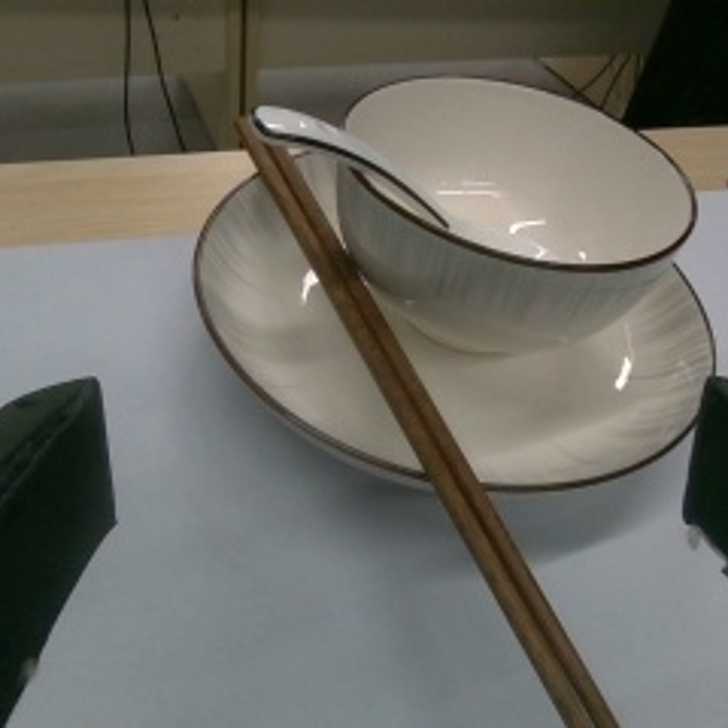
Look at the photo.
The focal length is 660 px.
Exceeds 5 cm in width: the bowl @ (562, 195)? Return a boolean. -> True
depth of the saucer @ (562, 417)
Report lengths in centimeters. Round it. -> 22 cm
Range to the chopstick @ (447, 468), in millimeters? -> 166 mm
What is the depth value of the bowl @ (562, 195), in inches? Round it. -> 9 in
